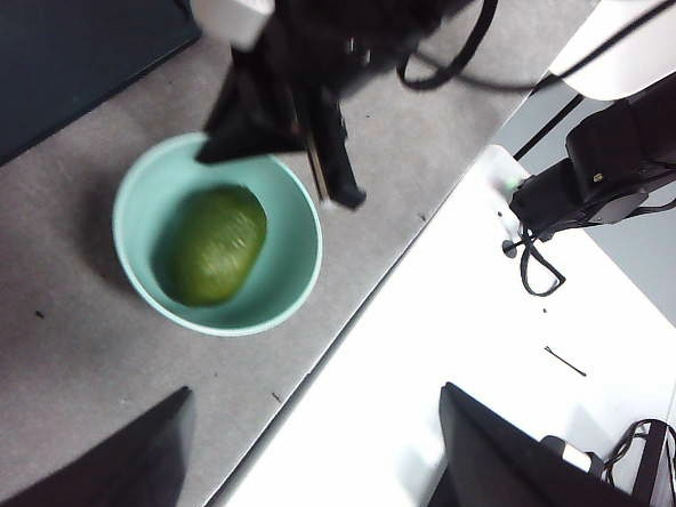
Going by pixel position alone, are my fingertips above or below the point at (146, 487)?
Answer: Above.
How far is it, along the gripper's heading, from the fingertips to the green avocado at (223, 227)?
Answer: 0.207 meters.
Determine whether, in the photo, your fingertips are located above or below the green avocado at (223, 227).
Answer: Below.
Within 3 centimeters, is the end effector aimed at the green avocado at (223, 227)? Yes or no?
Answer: No.
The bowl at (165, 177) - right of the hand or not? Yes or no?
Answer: No.
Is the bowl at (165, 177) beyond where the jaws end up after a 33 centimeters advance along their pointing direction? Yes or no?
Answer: No.
